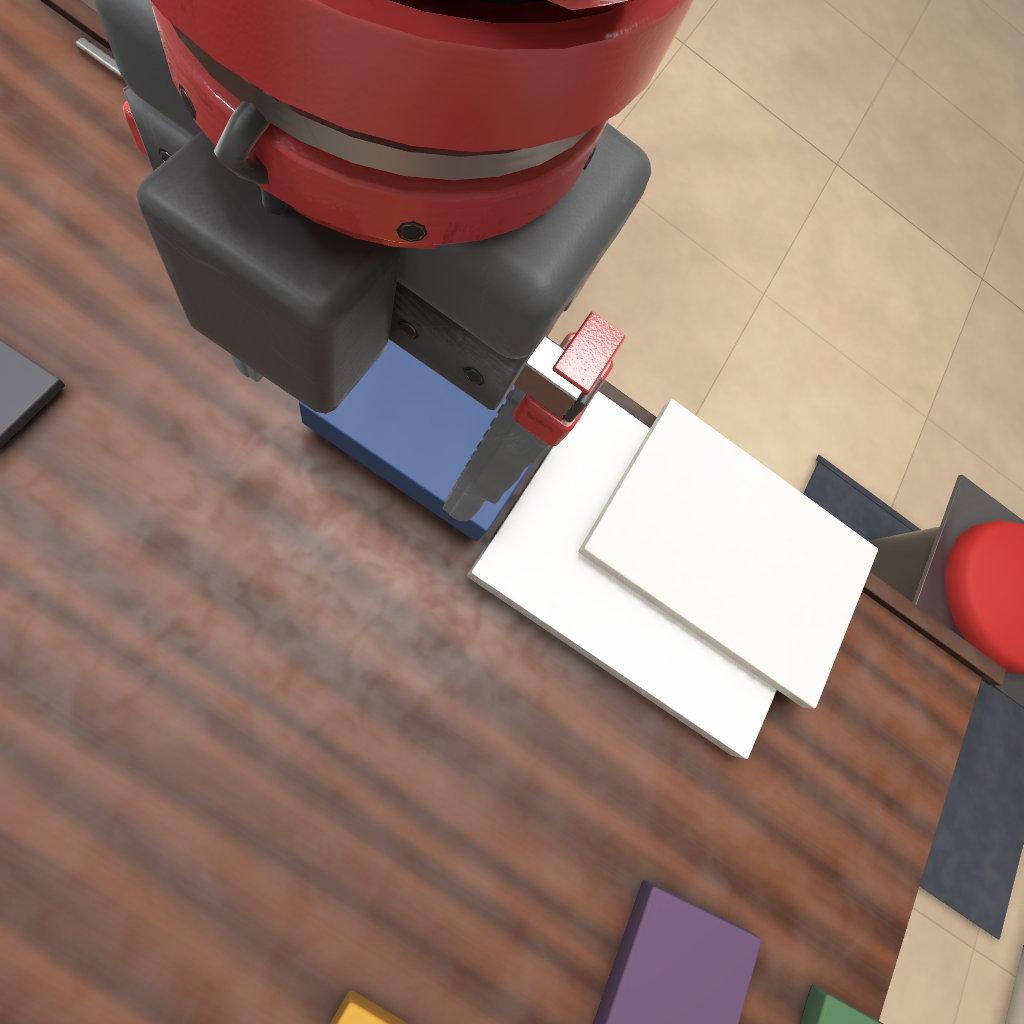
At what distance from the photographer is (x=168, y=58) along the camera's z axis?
7.9cm

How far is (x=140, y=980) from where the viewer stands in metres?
0.432

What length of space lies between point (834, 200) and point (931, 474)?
0.884 meters

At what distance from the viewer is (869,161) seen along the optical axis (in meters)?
1.990

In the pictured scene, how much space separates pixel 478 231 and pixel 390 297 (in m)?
0.024

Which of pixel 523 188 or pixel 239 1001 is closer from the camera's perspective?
pixel 523 188

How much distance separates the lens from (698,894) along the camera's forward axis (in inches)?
21.38

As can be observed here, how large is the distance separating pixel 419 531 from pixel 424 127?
1.637ft

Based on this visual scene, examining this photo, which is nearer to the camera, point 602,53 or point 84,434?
point 602,53

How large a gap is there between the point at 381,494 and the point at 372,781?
238 millimetres

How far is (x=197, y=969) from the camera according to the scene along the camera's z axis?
0.442 metres

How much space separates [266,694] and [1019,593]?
1318 millimetres

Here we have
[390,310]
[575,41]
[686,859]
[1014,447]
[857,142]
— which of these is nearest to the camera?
[575,41]

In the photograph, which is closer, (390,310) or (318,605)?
(390,310)

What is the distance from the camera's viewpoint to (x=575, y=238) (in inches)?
3.76

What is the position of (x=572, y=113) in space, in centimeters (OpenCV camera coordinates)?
(0.7, -4.4, 6.9)

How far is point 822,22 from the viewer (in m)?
2.091

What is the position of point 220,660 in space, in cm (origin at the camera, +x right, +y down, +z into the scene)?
(-23.0, 11.7, 49.1)

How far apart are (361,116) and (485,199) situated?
0.021 metres

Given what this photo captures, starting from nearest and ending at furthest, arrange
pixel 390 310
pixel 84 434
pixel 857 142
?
pixel 390 310 < pixel 84 434 < pixel 857 142

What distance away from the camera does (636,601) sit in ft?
1.853

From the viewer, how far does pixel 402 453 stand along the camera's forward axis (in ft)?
1.631

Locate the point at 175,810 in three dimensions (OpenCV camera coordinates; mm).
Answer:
(-249, 221, 460)
